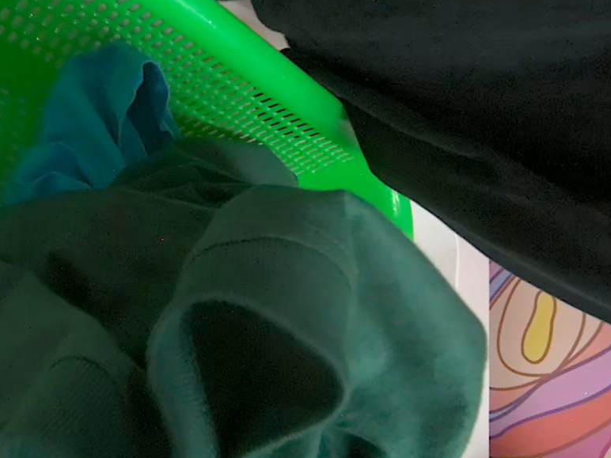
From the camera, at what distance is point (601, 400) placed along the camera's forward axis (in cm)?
81.7

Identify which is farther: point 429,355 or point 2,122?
point 2,122

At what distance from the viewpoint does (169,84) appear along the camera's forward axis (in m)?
0.291

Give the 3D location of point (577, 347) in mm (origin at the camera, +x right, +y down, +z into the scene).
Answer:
(331, 144, 838)

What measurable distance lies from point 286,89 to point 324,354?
0.726ft

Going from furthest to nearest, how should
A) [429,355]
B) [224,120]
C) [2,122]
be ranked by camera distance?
[224,120] > [2,122] > [429,355]

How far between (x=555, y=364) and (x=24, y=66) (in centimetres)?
79.4

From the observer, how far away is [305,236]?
0.414 ft

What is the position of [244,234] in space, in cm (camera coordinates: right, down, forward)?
(-1.5, 0.1, 12.3)

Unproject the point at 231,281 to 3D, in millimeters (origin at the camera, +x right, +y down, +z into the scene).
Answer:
(-16, 10, 110)

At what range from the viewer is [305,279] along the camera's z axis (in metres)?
0.120

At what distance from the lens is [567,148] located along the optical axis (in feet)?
0.885

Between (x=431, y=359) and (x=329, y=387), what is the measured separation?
6.5cm

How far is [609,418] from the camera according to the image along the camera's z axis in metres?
0.812

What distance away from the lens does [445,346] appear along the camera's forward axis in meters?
0.175

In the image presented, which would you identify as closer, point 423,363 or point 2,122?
point 423,363

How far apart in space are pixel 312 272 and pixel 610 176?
7.53 inches

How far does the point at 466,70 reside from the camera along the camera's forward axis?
0.863ft

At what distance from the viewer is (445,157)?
0.303 m

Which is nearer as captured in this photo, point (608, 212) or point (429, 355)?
point (429, 355)

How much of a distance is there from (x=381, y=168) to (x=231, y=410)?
24.0cm

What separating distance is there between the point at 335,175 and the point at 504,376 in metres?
0.584

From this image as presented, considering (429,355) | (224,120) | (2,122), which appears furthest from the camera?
(224,120)
